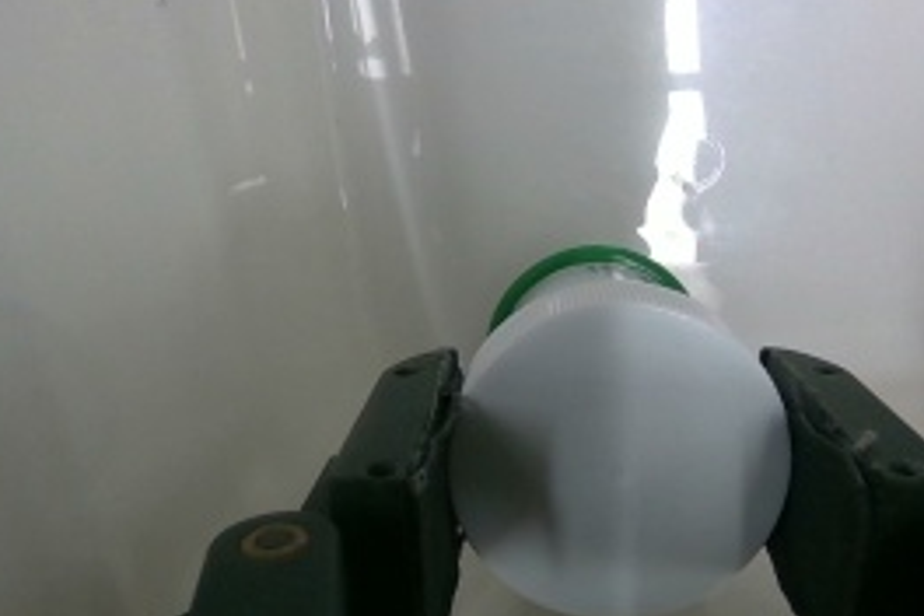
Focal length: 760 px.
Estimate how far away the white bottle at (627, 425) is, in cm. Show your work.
Real size: about 3.9 cm
Endpoints: (495, 569), (719, 327)
Apparent size = sqrt((719 - 495)^2 + (569 - 327)^2) = 330 px
Distance from the camera = focal length * real size / apparent size = 760 * 3.9 / 330 = 9.0 cm
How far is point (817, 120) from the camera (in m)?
0.163
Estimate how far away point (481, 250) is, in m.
0.169
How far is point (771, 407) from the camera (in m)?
0.087
